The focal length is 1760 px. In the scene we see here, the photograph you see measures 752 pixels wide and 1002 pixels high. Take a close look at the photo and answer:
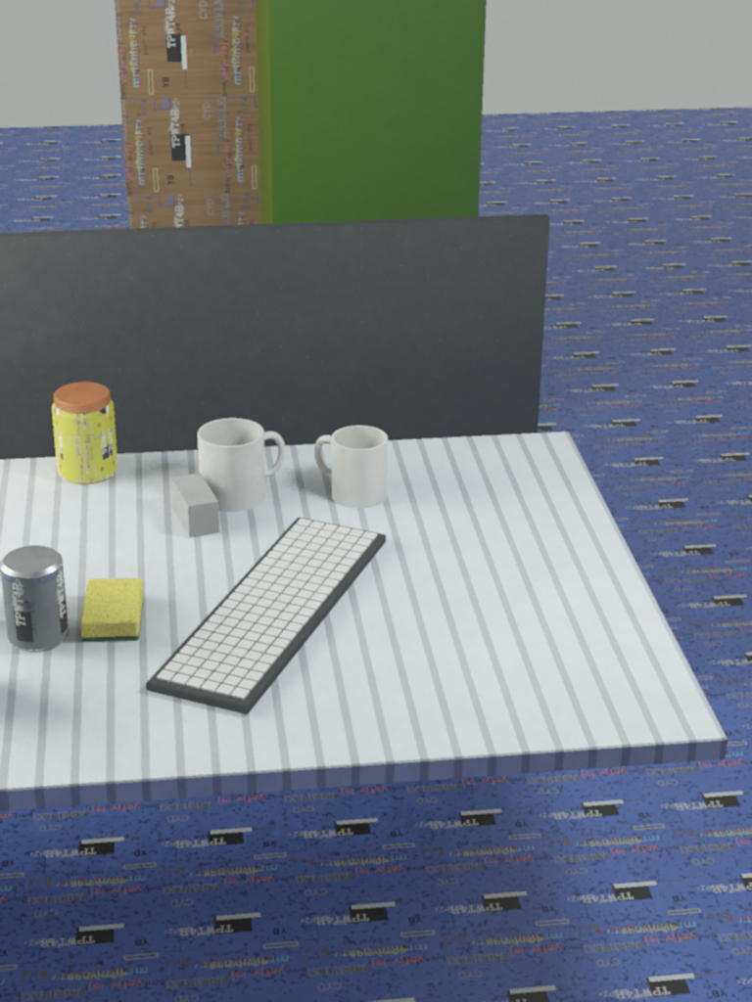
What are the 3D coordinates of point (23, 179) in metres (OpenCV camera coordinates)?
(-1.208, -1.101, 6.023)

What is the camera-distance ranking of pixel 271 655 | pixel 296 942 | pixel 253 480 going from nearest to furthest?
pixel 271 655 < pixel 253 480 < pixel 296 942

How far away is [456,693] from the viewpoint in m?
2.045

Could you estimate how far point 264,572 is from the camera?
2254 mm

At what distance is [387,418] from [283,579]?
70.8 cm

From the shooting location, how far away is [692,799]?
3.025 m

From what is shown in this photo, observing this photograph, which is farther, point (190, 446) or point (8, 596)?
point (190, 446)

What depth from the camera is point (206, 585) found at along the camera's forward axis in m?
2.256

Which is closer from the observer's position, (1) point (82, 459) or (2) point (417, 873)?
(1) point (82, 459)

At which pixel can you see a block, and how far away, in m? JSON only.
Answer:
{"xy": [195, 505], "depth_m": 2.345}

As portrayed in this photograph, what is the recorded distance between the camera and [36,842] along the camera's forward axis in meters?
2.909

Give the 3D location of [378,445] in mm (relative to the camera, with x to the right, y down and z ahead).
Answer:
(3, -78, 2466)

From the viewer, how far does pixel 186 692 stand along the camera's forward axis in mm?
2021

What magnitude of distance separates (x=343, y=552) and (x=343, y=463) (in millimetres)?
167

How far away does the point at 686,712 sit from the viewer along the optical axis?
201.4 centimetres

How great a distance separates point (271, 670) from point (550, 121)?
4.988m

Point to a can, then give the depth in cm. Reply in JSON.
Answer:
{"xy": [34, 598], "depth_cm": 207.7}

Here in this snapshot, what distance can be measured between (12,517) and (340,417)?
660 millimetres

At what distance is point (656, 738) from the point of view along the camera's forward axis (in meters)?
1.970
